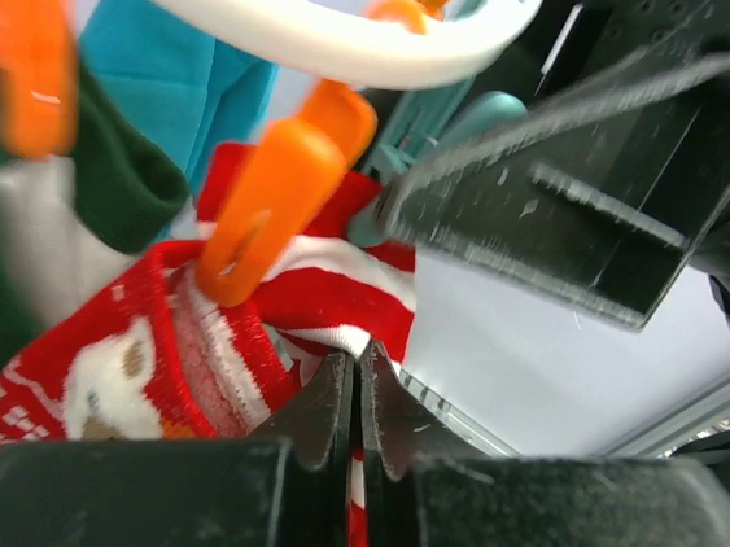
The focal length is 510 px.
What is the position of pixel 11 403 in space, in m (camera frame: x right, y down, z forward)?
(-0.088, 0.032, 0.121)

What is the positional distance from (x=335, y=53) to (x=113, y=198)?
0.084 meters

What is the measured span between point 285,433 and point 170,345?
45 millimetres

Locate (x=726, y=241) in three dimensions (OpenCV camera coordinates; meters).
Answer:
(0.138, -0.012, 0.194)

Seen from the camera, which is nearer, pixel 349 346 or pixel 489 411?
pixel 349 346

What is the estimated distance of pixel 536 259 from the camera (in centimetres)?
12.6

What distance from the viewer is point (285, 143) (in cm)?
9.5

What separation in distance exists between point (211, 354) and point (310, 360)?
2.7cm

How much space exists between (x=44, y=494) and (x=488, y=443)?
2.469ft

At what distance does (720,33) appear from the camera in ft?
0.386

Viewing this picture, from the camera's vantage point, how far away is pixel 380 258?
0.481ft

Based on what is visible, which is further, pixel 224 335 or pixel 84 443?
pixel 224 335

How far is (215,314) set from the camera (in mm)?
118

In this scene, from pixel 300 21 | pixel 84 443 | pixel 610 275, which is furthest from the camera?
pixel 610 275

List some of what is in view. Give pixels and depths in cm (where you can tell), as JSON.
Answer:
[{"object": "orange clip", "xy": [272, 197], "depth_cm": 10.1}, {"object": "hanger", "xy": [323, 35]}, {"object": "striped sock", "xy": [323, 281], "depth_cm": 13.3}]

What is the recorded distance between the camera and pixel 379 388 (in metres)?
0.104

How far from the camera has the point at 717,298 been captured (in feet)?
0.932

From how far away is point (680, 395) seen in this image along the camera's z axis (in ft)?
2.057
